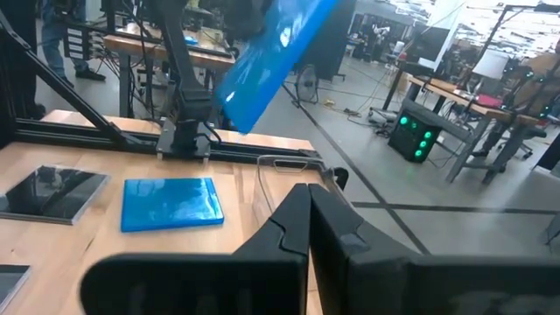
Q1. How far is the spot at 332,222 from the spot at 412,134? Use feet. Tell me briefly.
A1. Straight line: 12.8 feet.

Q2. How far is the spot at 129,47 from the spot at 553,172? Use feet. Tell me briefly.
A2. Straight line: 19.2 feet.

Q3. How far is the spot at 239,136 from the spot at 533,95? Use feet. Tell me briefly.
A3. Straight line: 11.7 feet.

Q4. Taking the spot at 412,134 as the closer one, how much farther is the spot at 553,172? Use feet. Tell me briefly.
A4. About 2.4 feet.

